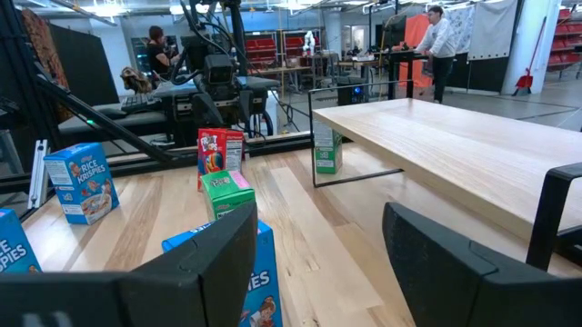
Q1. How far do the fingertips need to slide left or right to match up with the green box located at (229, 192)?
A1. 3 inches left

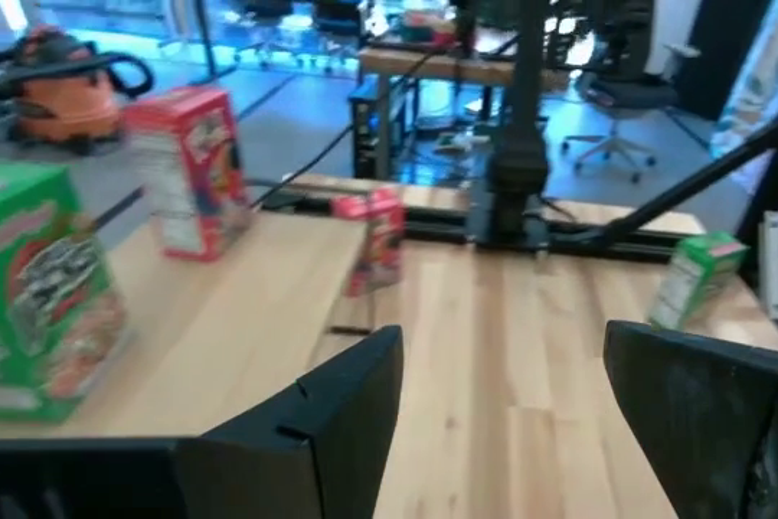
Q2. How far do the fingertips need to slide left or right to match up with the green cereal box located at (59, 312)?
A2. 9 inches left

